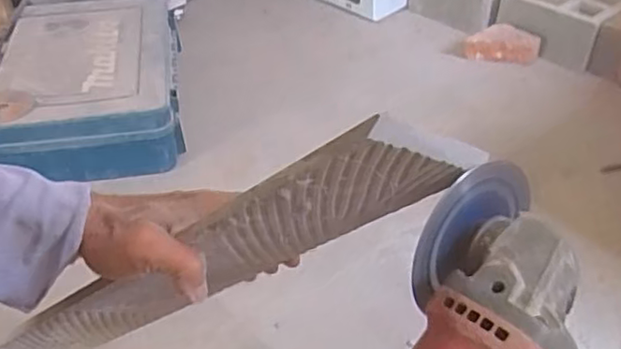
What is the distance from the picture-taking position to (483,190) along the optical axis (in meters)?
0.360

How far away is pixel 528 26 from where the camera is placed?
4.163 feet

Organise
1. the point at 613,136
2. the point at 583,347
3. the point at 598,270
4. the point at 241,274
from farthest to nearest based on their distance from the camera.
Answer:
the point at 613,136 → the point at 598,270 → the point at 583,347 → the point at 241,274

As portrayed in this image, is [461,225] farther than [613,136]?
No

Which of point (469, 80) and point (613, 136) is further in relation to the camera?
point (469, 80)

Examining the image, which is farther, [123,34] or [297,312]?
[123,34]

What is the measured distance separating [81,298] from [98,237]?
103 millimetres

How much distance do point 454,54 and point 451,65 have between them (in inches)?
1.19

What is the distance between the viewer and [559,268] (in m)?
0.322

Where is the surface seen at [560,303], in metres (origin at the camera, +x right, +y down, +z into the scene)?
(0.128, 0.066, 0.327)

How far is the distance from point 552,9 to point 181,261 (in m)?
1.073

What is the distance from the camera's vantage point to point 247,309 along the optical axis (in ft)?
2.489

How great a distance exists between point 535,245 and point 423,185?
6.8 cm

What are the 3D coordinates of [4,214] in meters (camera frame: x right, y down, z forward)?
(-0.181, 0.024, 0.367)

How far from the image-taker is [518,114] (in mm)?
1101

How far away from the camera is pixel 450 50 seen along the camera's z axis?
1267 mm

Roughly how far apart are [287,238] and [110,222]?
10.8 centimetres

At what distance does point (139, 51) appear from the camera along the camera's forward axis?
3.489ft

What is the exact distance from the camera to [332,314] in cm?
76.7

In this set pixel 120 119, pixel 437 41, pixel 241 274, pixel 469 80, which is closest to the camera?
pixel 241 274

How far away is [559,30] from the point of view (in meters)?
1.234

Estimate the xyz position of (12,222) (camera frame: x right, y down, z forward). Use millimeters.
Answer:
(-178, 29, 372)

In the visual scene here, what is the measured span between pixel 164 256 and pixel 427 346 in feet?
0.512
